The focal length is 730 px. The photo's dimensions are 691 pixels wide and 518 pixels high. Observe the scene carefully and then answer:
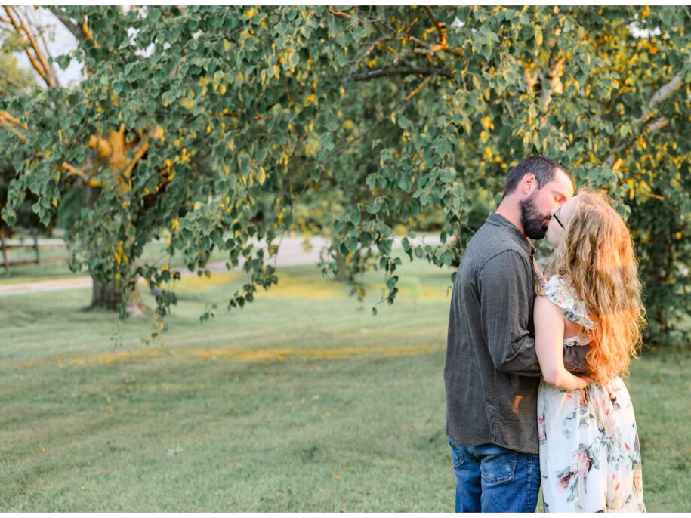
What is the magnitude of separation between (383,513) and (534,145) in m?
2.52

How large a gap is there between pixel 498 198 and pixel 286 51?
1464mm

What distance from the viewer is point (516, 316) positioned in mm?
2401

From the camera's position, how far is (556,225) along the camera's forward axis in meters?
2.56

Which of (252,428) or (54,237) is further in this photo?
(54,237)

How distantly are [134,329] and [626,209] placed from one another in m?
11.4

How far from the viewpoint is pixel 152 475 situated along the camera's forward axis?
5.61 meters

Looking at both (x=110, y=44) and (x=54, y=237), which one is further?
(x=54, y=237)

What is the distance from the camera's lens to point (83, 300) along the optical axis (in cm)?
1719

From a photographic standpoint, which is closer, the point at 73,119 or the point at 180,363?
the point at 73,119

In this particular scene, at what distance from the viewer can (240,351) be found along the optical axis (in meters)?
11.8

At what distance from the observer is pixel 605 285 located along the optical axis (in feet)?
8.18

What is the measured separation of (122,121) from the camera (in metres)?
4.93

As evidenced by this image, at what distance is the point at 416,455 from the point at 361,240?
8.76 feet

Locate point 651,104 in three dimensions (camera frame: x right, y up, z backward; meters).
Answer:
(2.34, 1.18, -5.58)

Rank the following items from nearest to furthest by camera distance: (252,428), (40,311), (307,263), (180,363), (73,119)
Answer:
(73,119) → (252,428) → (180,363) → (40,311) → (307,263)

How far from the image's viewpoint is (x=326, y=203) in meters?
18.8

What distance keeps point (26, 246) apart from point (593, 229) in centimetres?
2370

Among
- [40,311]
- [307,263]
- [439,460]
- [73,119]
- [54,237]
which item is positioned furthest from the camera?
[54,237]

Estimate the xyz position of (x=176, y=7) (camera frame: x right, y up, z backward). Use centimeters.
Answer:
(-124, 184, -537)

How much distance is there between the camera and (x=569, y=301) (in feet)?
8.02

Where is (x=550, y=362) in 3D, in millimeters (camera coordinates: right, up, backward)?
(672, -337, -2393)

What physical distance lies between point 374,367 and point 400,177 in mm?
6331
